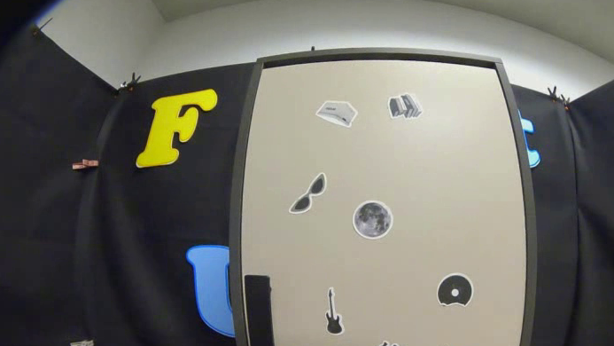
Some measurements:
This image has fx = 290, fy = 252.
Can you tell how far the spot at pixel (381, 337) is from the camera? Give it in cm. About 25.6cm.
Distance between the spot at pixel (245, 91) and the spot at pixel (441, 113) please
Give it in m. Around 0.716m, point to point.
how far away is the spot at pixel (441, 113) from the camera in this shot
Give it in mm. Around 328mm.
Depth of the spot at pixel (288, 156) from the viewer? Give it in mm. Somewhere near 352mm.
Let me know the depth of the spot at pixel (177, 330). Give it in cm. Around 67.1cm.
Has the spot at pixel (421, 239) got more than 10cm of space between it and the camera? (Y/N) Y
